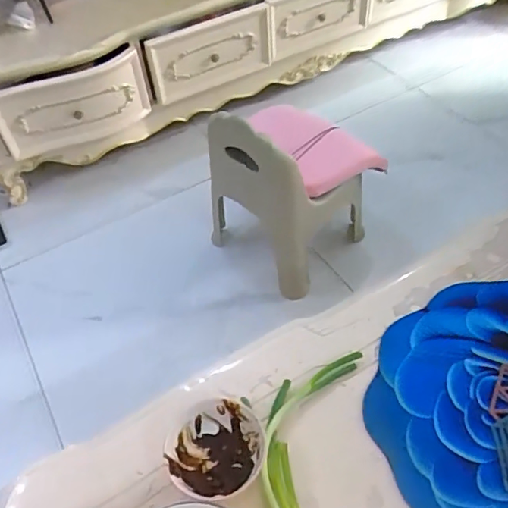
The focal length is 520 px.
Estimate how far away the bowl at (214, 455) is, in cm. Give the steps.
Edge pixels: (217, 397), (216, 500)
Actual span ≈ 11.6 cm
Apparent span = √((217 - 216)² + (500 - 397)²) = 103 px
Distance from the camera = focal length · actual span / apparent span = 520 · 11.6 / 103 = 58.6 cm
